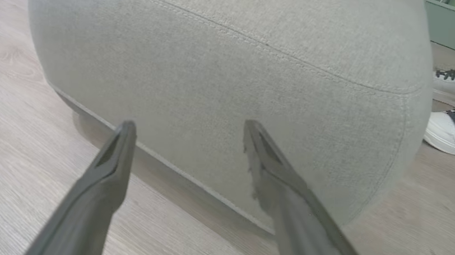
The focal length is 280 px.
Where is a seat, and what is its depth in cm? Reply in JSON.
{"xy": [233, 42], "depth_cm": 26.8}
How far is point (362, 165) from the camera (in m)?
0.257
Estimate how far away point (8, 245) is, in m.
0.396
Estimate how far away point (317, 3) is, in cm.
29.1
